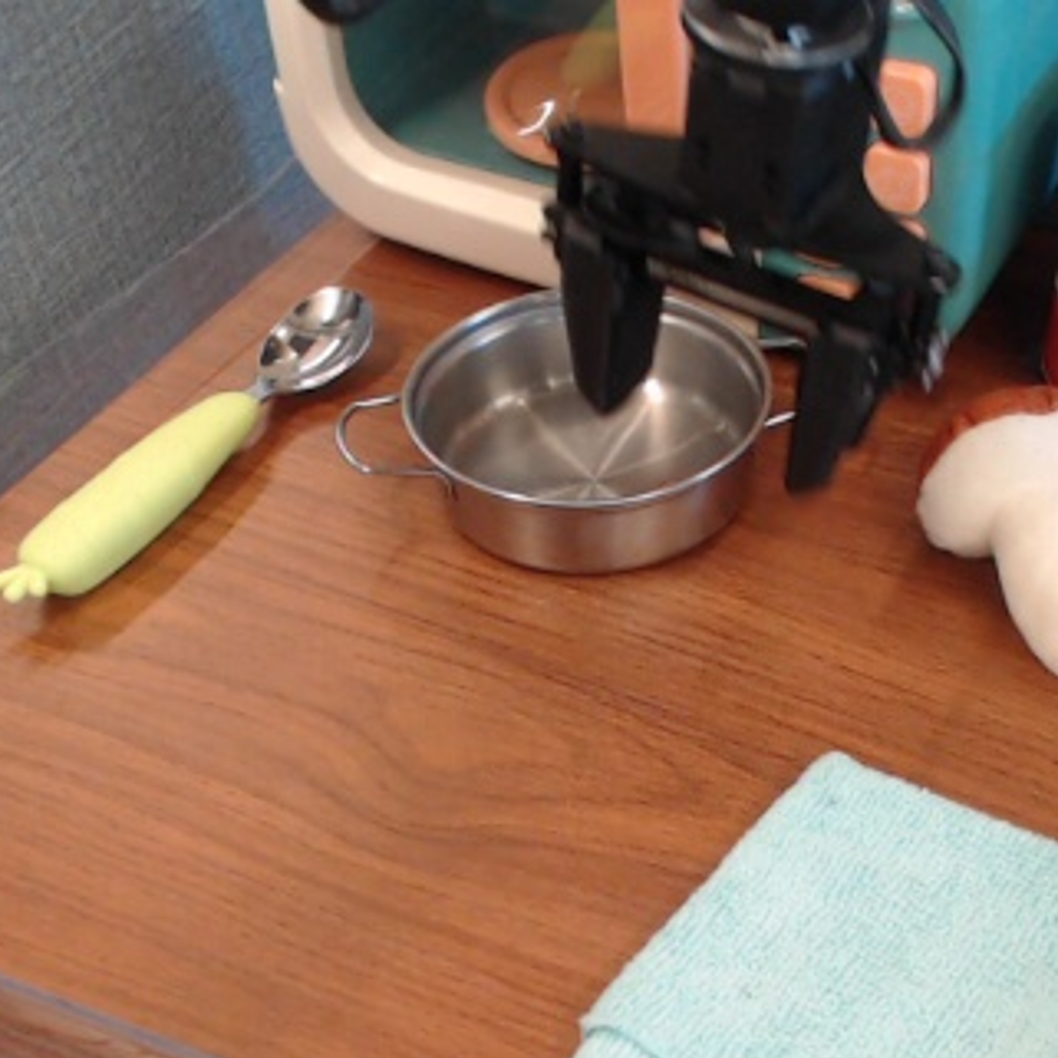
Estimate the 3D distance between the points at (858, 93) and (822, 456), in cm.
8.2
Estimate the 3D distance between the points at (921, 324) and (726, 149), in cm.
5.8
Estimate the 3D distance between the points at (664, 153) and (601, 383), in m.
0.059
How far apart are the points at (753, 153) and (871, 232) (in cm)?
3.5
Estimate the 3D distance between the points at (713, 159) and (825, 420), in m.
0.064
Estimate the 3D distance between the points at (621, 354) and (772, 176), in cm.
7.6
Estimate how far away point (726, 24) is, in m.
0.415
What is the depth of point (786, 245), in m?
0.444
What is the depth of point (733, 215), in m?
0.445
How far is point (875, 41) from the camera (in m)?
0.444
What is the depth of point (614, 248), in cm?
46.6
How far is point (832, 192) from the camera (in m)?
0.461
